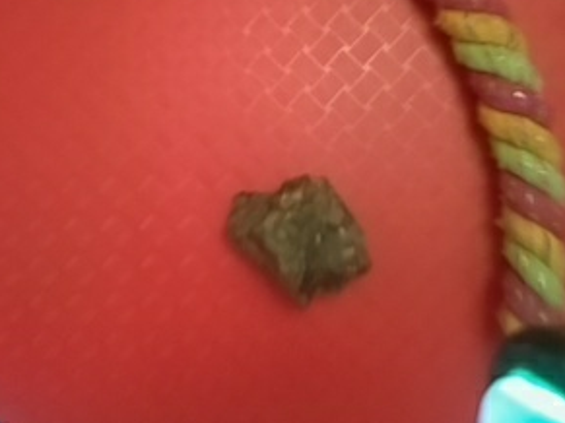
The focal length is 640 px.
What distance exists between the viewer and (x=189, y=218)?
0.585 feet

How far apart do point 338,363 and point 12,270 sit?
0.10m

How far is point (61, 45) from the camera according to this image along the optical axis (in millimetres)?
175

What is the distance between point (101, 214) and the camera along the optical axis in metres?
0.18

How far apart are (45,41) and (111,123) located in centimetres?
3.0

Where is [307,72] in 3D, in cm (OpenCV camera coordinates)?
(0.7, -3.8, 17.6)

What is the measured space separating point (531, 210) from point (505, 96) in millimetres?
31

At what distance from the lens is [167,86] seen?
0.578 ft

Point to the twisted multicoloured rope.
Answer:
(445, 16)

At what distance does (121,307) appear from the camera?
180 mm

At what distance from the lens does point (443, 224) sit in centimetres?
17.9

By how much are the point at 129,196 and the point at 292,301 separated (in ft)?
0.18

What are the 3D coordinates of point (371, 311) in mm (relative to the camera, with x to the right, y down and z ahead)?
(25, 28, 181)

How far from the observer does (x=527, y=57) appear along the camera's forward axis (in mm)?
171

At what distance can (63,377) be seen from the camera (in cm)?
18.1
